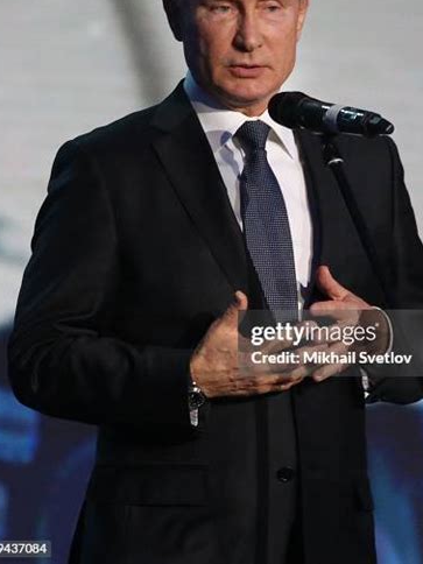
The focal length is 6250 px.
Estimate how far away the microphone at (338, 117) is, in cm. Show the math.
Opposite edges: (269, 101), (391, 134)
Real span across the line of sight ≈ 14.9 cm
Span in pixels = √((391 − 269)² + (134 − 101)²) = 126 px
Distance = focal length × real span / span in pixels = 6250 × 14.9 / 126 = 739.1 cm
